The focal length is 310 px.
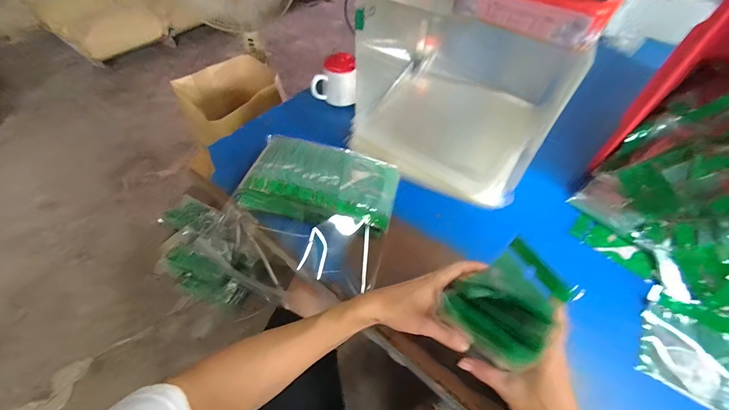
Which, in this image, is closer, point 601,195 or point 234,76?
point 601,195

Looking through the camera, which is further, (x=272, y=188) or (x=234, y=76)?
(x=234, y=76)

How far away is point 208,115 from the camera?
1037mm

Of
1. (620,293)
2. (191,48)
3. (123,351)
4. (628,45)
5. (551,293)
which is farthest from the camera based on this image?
(191,48)

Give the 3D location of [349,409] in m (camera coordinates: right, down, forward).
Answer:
(-0.052, 0.690, 1.046)

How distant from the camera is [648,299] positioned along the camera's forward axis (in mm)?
468

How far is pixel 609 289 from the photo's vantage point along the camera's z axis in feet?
1.592

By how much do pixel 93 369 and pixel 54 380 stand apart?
0.134 metres

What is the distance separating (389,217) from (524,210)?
0.830ft

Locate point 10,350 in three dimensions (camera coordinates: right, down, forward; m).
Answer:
(-1.363, 0.560, 1.193)

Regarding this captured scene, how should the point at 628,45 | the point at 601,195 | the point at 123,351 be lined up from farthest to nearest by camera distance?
the point at 123,351, the point at 628,45, the point at 601,195

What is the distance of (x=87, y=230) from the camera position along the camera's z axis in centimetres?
145.9

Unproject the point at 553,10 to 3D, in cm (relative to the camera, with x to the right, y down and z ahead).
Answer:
(22.9, -23.6, 37.5)

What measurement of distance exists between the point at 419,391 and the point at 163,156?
1.627 meters

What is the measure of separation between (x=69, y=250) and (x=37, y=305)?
0.241m

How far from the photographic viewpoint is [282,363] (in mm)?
370

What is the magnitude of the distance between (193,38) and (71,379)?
213.3 cm

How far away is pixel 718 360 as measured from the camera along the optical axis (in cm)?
42.6

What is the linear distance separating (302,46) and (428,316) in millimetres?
2342

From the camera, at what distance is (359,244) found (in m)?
0.497

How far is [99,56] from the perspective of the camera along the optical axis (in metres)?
1.903

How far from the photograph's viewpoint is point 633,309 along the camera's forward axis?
46.6cm

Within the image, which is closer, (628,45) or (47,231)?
(628,45)
